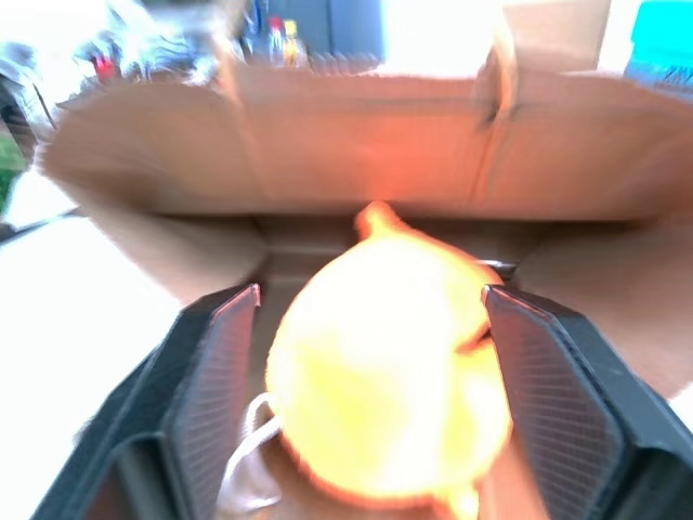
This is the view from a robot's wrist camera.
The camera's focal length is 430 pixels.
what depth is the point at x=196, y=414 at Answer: 2.5 inches
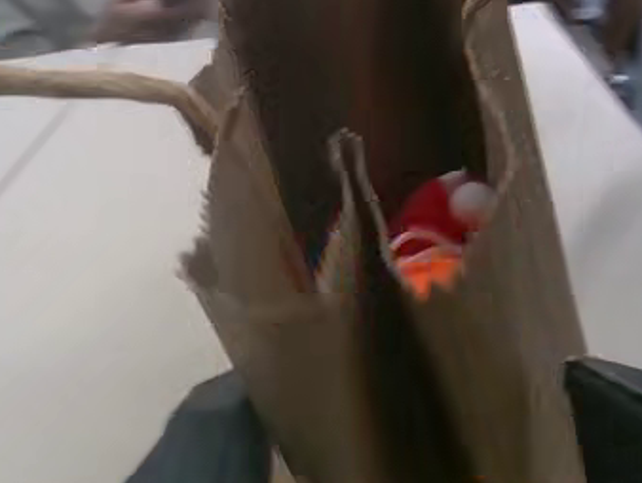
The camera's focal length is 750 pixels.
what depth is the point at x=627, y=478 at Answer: 3.0 inches
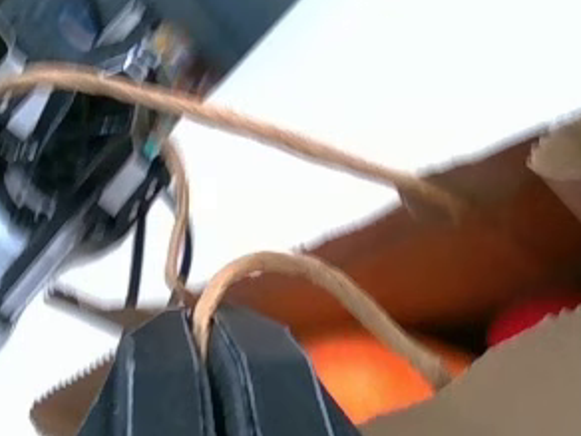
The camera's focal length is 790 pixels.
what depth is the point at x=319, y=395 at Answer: 2.9 inches
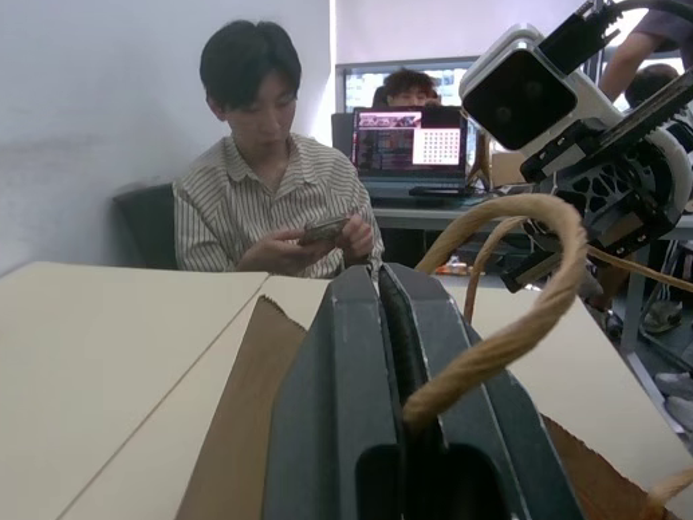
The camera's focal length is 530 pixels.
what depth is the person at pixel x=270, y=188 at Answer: 40.4 inches
